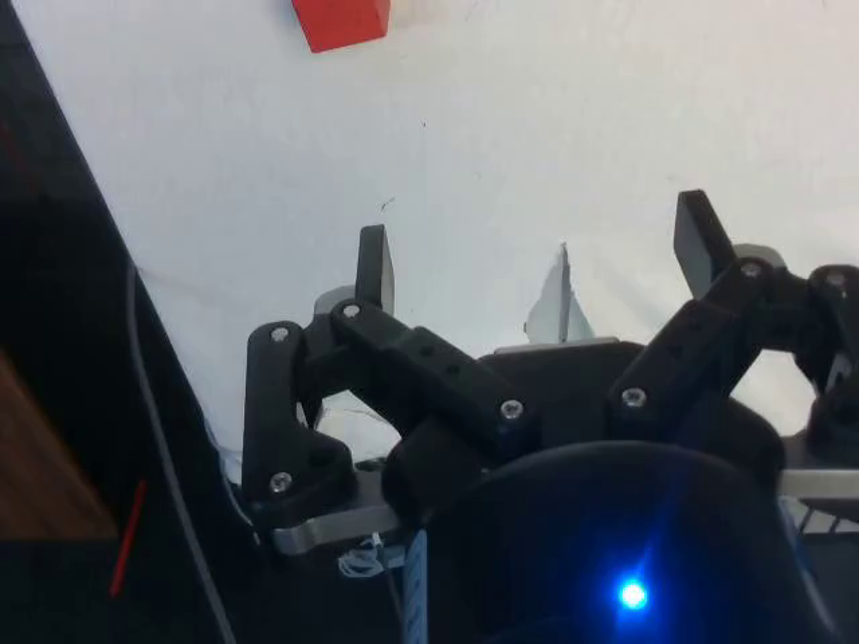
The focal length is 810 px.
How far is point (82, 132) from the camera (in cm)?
62.2
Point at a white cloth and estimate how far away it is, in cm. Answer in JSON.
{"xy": [537, 121], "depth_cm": 60.7}
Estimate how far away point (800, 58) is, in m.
0.568
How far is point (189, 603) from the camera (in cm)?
115.3
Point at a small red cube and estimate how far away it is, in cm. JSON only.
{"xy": [342, 20], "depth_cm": 49.8}
